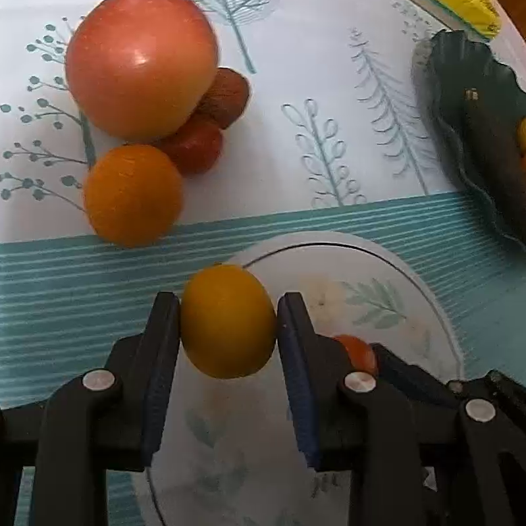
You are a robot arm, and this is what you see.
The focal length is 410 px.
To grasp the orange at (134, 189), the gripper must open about 1.5 in.
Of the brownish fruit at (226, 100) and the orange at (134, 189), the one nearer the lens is the orange.
